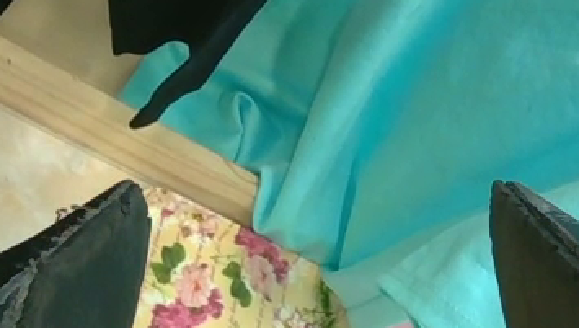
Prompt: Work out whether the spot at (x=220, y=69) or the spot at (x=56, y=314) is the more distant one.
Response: The spot at (x=220, y=69).

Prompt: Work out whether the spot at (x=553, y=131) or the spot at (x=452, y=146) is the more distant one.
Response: The spot at (x=452, y=146).

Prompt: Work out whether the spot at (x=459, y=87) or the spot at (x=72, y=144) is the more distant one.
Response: The spot at (x=72, y=144).

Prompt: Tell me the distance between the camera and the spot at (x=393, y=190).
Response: 48.6 centimeters.

